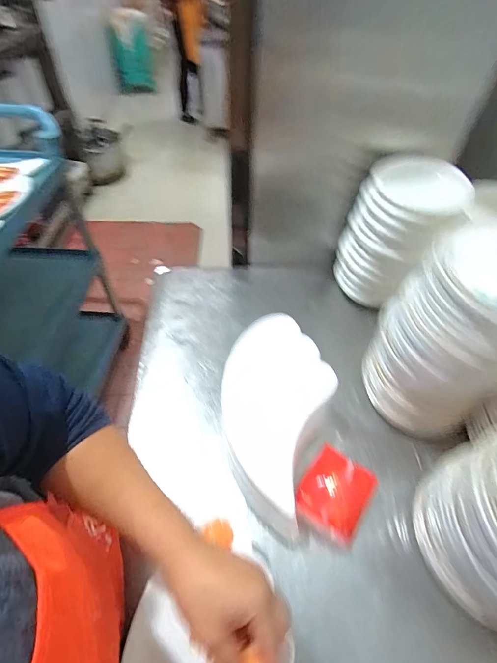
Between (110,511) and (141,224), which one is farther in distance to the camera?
(141,224)

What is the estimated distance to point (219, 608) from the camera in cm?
27.4

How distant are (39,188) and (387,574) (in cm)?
119.0

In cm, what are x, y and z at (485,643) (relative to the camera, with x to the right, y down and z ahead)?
(29.3, 38.5, 40.7)

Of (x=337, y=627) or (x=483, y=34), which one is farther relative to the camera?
(x=483, y=34)

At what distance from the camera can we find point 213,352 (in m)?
0.692

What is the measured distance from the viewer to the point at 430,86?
1.062 metres

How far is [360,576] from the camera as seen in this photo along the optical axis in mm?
510

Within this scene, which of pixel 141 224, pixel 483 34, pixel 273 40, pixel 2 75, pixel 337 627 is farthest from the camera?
pixel 141 224

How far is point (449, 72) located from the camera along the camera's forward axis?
3.335 feet

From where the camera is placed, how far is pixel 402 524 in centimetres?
58.9

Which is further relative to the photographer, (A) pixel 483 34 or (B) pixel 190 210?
(B) pixel 190 210

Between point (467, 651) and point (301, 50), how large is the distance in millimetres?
1517

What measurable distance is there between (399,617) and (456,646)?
0.067 meters

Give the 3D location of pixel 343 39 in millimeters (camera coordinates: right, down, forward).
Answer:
(308, -949, 1071)

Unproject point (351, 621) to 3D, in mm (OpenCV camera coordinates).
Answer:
(144, 407, 463)

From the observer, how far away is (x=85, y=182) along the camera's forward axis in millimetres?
2476

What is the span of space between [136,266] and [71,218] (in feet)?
1.615

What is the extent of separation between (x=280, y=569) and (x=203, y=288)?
59.5cm

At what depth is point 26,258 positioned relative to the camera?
117.3cm

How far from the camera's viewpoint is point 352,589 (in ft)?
1.634

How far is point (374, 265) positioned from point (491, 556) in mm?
510

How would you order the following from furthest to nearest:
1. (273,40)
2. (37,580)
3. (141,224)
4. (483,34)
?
(141,224) → (273,40) → (483,34) → (37,580)
